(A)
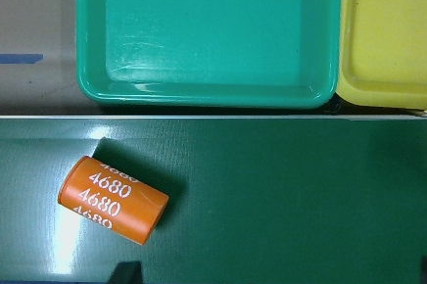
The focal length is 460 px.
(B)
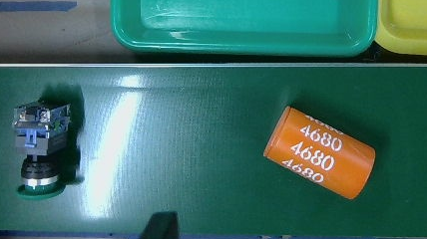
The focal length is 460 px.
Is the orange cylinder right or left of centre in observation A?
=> Left.
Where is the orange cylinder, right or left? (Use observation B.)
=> Right.
